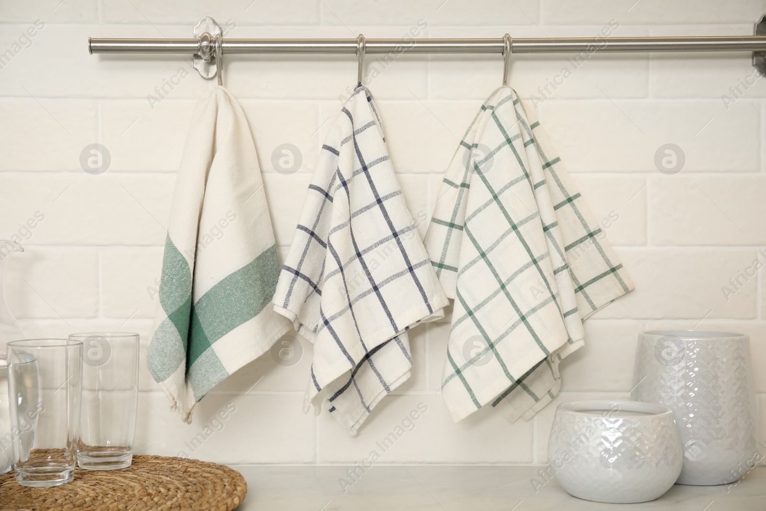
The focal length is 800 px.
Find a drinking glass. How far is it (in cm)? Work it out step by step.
Position in the image: (44, 409)
Opposite edges: (43, 486), (46, 338)
Span in pixels = sqrt((46 - 43)**2 + (486 - 338)**2) = 148 px
Physical span ~ 14.6 cm
Distance from the camera = focal length * physical span / span in pixels = 800 * 14.6 / 148 = 78.9 cm
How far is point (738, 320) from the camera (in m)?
0.930
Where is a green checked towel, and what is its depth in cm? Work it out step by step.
Position in the image: (515, 264)
Opposite edges: (510, 89), (515, 420)
Span in pixels = sqrt((515 - 510)**2 + (420 - 89)**2) = 331 px
Physical span ~ 35.5 cm
Distance from the camera = focal length * physical span / span in pixels = 800 * 35.5 / 331 = 85.8 cm
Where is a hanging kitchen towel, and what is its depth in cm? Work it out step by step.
Position in the image: (356, 272)
Opposite edges: (353, 434), (356, 88)
Span in pixels = sqrt((356 - 353)**2 + (434 - 88)**2) = 346 px
Physical span ~ 37.0 cm
Distance from the camera = focal length * physical span / span in pixels = 800 * 37.0 / 346 = 85.5 cm
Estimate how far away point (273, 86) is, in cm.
91.2
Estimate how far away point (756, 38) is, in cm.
89.0
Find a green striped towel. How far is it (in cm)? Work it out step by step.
Position in the image: (215, 261)
Opposite edges: (187, 422), (229, 93)
Span in pixels = sqrt((229 - 187)**2 + (422 - 93)**2) = 332 px
Physical span ~ 35.1 cm
Distance from the camera = focal length * physical span / span in pixels = 800 * 35.1 / 332 = 84.6 cm
